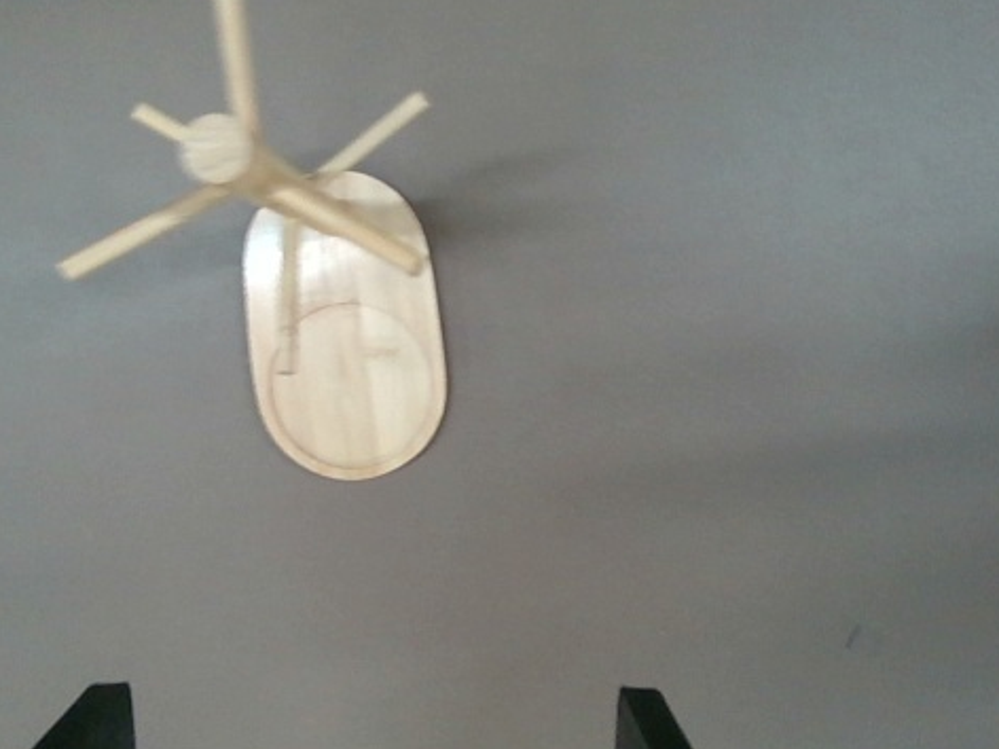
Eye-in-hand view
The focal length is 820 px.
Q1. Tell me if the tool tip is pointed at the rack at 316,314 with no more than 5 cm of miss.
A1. no

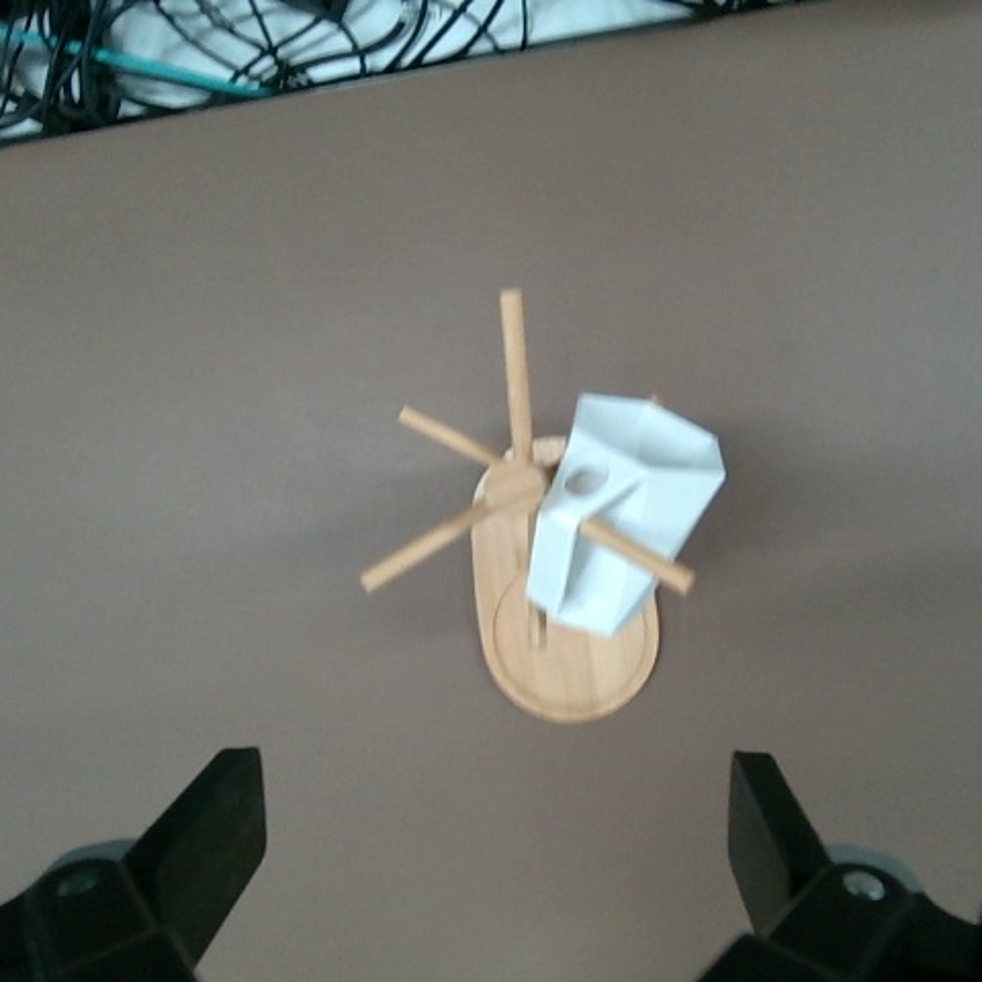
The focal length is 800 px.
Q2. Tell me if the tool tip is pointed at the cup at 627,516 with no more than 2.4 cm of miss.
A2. no

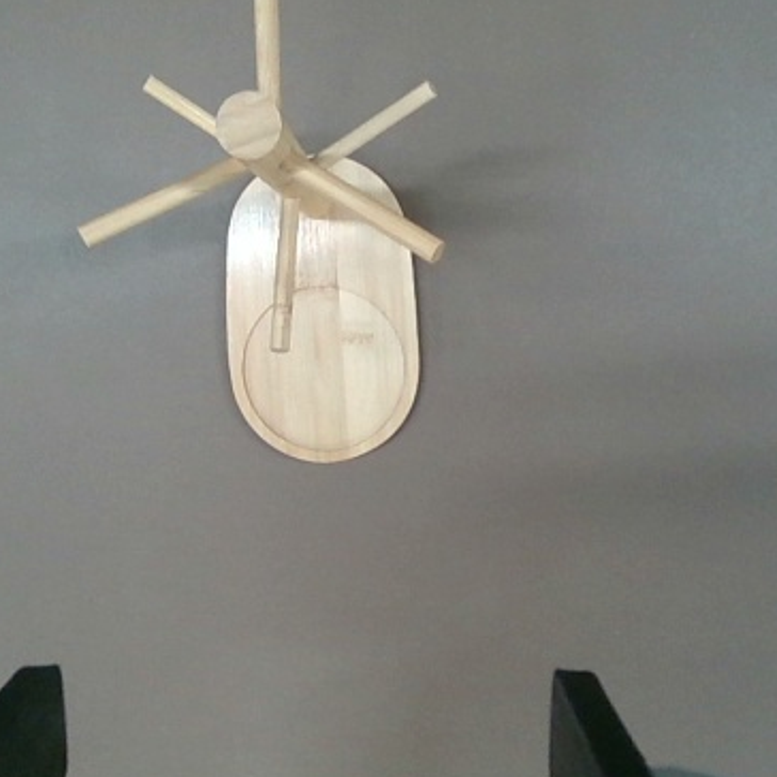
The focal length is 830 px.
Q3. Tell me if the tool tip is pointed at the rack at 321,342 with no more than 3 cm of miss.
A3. no

